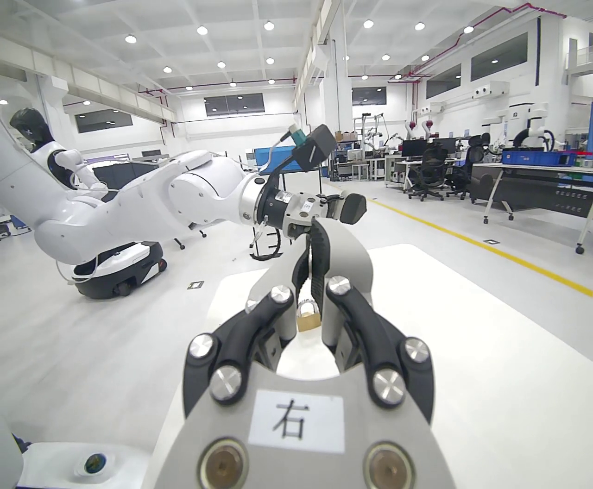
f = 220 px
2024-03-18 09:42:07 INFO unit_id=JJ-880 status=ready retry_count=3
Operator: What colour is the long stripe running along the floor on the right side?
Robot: Yellow
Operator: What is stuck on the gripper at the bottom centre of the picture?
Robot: It is a white label with a black Chinese character on it.
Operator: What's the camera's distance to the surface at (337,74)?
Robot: 4.87m.
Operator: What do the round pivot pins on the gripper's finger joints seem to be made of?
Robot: Shiny metal
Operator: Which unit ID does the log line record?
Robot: JJ-880
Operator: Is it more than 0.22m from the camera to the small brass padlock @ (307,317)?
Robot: Yes.
